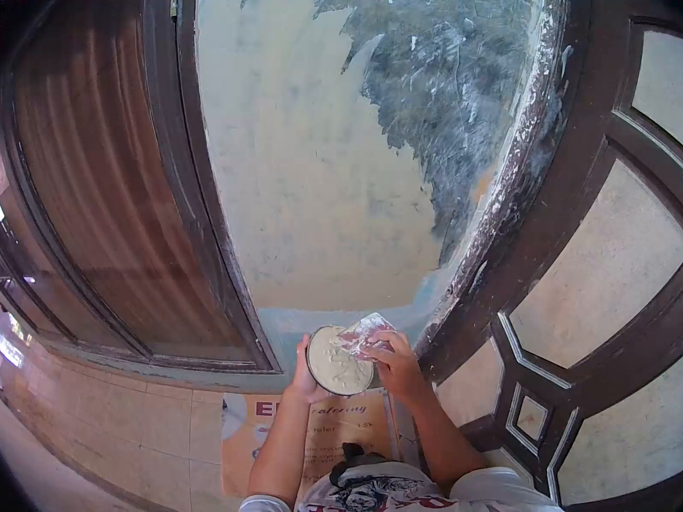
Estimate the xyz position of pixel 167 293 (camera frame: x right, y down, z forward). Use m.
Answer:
(-0.834, 0.174, 1.048)

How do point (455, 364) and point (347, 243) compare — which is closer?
point (347, 243)

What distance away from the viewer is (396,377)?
402 millimetres

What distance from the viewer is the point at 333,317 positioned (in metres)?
0.809

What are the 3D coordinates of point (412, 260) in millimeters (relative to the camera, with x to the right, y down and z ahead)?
(180, 11, 650)

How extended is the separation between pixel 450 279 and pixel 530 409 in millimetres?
440

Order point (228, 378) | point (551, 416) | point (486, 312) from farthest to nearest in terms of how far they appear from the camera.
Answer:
point (228, 378) > point (486, 312) > point (551, 416)

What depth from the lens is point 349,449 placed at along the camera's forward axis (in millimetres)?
1142

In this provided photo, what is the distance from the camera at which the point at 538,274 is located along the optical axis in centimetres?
47.3

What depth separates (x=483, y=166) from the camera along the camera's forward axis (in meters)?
0.459

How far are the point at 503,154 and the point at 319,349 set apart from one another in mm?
542

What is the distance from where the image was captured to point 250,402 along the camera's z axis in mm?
1334

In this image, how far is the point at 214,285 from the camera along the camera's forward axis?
0.671 m

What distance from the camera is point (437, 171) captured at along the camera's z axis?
0.467 metres

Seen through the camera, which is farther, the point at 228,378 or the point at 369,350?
the point at 228,378

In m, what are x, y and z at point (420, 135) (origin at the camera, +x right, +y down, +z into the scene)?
(0.138, -0.214, 0.414)

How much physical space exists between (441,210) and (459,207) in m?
0.043

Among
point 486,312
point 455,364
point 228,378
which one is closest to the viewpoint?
point 486,312

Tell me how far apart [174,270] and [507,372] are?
1.282 meters

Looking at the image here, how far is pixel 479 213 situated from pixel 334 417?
1323 mm

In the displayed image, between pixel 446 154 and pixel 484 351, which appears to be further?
pixel 484 351

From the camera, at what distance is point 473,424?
66.3cm

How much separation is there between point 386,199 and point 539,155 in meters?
0.338
